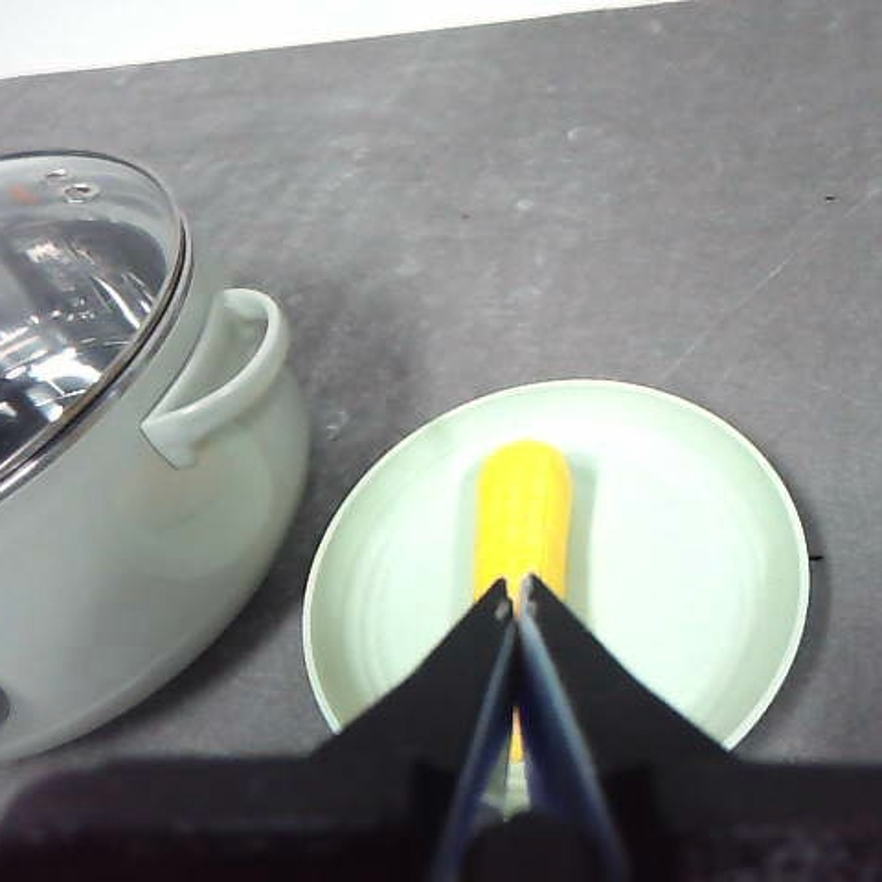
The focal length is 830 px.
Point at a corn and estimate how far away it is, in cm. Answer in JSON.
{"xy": [524, 506], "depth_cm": 33.4}
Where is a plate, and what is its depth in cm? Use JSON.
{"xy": [688, 533], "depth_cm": 35.0}
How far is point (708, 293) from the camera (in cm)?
45.2
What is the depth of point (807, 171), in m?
0.50
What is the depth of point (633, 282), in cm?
47.2
